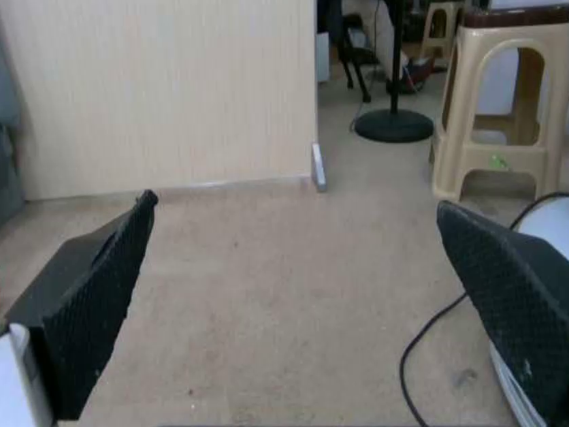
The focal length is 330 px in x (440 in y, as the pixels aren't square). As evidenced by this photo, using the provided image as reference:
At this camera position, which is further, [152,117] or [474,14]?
[152,117]

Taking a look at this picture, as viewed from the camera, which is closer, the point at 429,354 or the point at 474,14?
the point at 429,354

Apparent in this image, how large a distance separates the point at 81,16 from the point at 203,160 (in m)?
0.553

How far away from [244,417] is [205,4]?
100.7 centimetres

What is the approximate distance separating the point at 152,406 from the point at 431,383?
0.515 m

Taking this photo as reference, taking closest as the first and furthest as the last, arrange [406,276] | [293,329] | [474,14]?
[293,329] → [406,276] → [474,14]

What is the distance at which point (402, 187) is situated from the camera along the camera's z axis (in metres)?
1.256

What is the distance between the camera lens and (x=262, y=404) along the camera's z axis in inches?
23.49

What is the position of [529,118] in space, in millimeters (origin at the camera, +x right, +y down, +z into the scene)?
(867, -253, 1192)

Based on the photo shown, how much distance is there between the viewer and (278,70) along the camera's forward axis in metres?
1.231

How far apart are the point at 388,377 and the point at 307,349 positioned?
0.160 metres

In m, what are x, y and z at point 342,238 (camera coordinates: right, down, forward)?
(0.174, 0.057, 1.010)

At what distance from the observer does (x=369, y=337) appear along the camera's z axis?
2.312ft

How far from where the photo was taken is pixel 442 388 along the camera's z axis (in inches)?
23.77

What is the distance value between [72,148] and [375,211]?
1145mm

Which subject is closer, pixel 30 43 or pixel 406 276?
pixel 406 276

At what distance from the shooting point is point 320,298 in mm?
808

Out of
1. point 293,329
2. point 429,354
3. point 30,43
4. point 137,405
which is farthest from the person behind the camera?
point 30,43

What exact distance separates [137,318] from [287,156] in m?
0.755

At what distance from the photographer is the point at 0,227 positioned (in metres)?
1.146

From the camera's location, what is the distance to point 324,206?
1169 mm

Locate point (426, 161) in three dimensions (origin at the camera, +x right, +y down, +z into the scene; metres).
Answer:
(0.610, -0.169, 1.444)

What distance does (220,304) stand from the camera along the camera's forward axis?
0.808m
